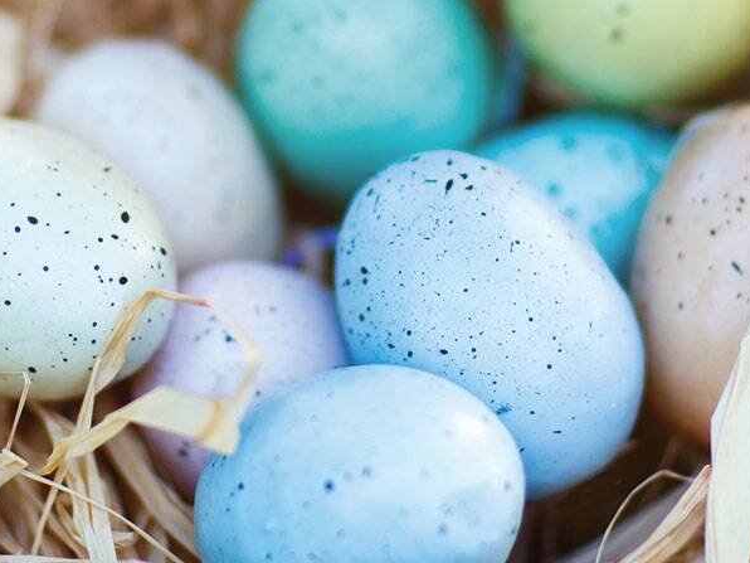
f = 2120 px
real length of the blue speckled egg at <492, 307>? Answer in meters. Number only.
0.056
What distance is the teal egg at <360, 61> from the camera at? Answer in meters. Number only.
0.372
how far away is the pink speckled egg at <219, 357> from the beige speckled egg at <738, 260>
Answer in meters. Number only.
0.083
